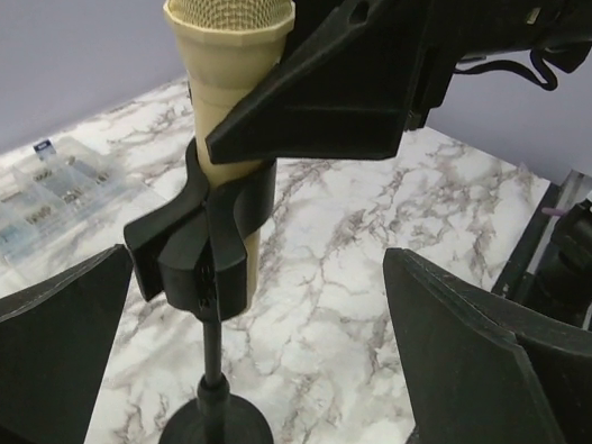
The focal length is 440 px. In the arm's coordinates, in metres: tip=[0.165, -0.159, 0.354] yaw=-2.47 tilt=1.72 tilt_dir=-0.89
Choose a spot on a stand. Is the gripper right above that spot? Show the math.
Stand: at (215, 442)
Spot straight below the gripper: below the image
Error right in the image ≈ -0.031 m
Error up in the image ≈ 0.049 m
Image right, in the arm's axes = (cos(yaw), sin(yaw)) = (cos(-2.47), sin(-2.47)) = (-0.783, -0.622)
Image up, in the arm's axes = (-sin(yaw), cos(yaw)) = (0.622, -0.783)
Move = error right × image right + error up × image up = -0.031 × (-0.783, -0.622) + 0.049 × (0.622, -0.783) = (0.055, -0.019) m
New position = tip + move = (0.165, -0.159) + (0.055, -0.019) = (0.220, -0.178) m
Length of the move = √(0.055² + (-0.019)²) = 0.058 m
Lined up (within 0.02 m)? 0.058 ≥ 0.02, so no
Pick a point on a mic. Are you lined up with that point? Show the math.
Mic: at (228, 32)
Spot straight below the gripper: below the image
Error right in the image ≈ -0.014 m
Error up in the image ≈ 0.055 m
Image right, in the arm's axes = (cos(yaw), sin(yaw)) = (cos(-2.47), sin(-2.47)) = (-0.783, -0.622)
Image up, in the arm's axes = (-sin(yaw), cos(yaw)) = (0.622, -0.783)
Move = error right × image right + error up × image up = -0.014 × (-0.783, -0.622) + 0.055 × (0.622, -0.783) = (0.045, -0.034) m
New position = tip + move = (0.165, -0.159) + (0.045, -0.034) = (0.210, -0.193) m
Length of the move = √(0.045² + (-0.034)²) = 0.056 m
Lined up (within 0.02 m)? 0.056 ≥ 0.02, so no
